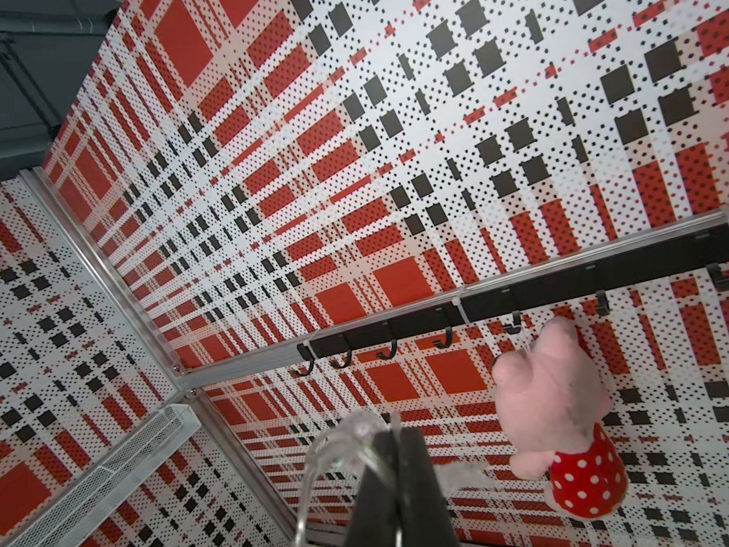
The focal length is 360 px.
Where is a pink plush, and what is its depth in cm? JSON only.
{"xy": [553, 401], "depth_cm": 34.0}
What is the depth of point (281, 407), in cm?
73.2
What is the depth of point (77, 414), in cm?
67.4
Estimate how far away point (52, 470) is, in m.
0.63
